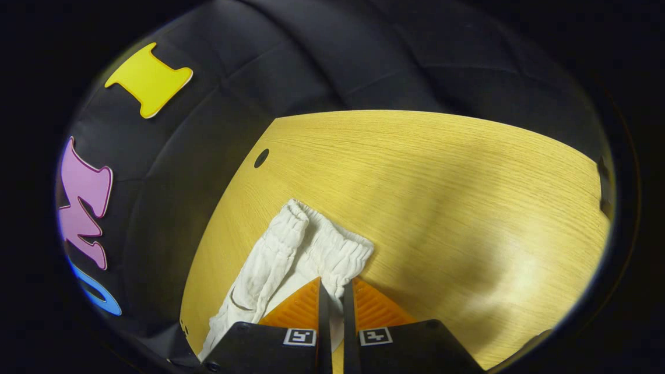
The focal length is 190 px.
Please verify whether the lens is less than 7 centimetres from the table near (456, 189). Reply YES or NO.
NO
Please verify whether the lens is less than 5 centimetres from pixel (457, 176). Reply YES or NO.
NO
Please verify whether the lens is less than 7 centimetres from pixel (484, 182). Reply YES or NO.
NO
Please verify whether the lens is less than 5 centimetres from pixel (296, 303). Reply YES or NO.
NO
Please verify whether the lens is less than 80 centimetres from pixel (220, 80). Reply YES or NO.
YES
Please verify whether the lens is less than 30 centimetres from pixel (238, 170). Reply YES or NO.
NO
